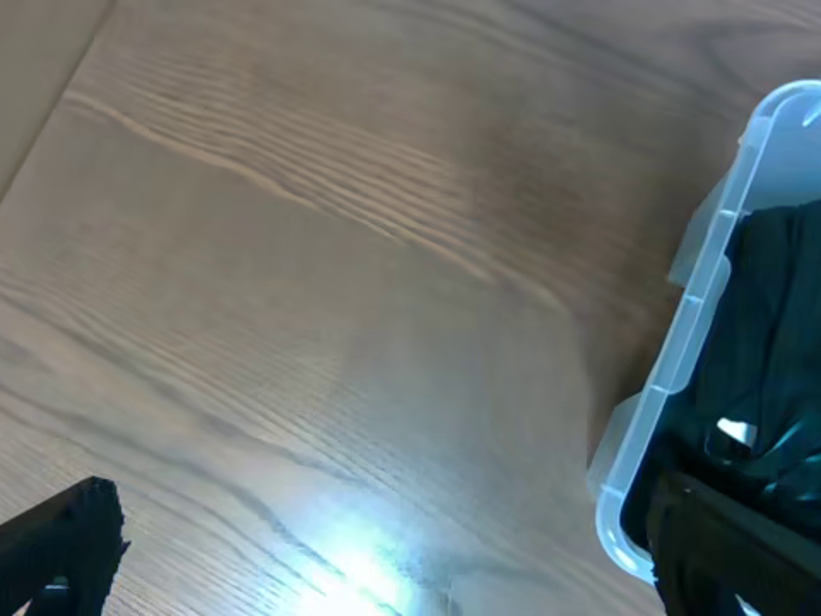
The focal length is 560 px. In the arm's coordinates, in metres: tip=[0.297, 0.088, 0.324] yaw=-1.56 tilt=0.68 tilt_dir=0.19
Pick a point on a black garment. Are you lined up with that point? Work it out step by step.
Black garment: at (806, 361)
Spot straight below the gripper: (430, 445)
Error right in the image ≈ 0.216 m
Error up in the image ≈ 0.052 m
Image right, in the arm's axes = (cos(yaw), sin(yaw)) = (cos(-1.56), sin(-1.56)) = (0.011, -1.000)
Image up, in the arm's axes = (-sin(yaw), cos(yaw)) = (1.000, 0.011)
Move = error right * image right + error up * image up = 0.216 * (0.011, -1.000) + 0.052 * (1.000, 0.011) = (0.054, -0.215) m
Target = tip + move = (0.297, 0.088) + (0.054, -0.215) = (0.351, -0.127) m
Distance to move = sqrt(0.054^2 + (-0.215)^2) = 0.222 m
Lined up (within 0.02 m)? 0.222 >= 0.02, so no
